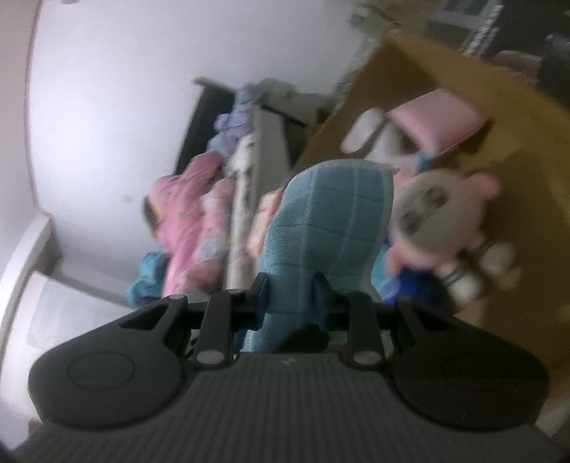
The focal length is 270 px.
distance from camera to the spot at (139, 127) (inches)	77.5
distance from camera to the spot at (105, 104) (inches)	69.0
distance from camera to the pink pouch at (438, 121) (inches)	10.0
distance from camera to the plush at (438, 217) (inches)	7.8
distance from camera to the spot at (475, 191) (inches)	7.8
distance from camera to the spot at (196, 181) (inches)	67.2
